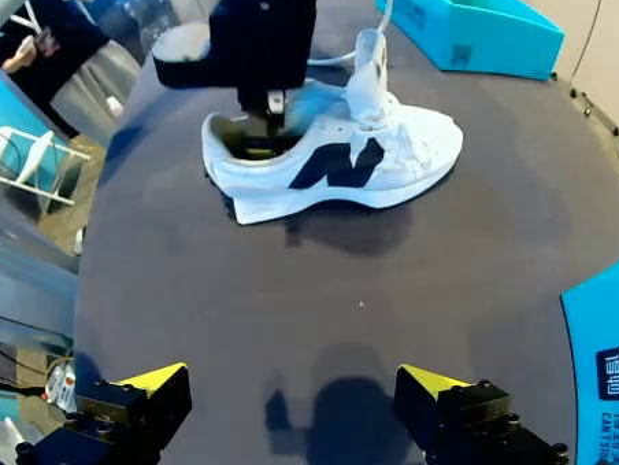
the spot at pixel [458, 120] depth from viewpoint - 36.6cm
depth at the spot at pixel [241, 283] - 29.8cm
the spot at pixel [185, 102] vs the spot at pixel [330, 439] closest - the spot at pixel [330, 439]
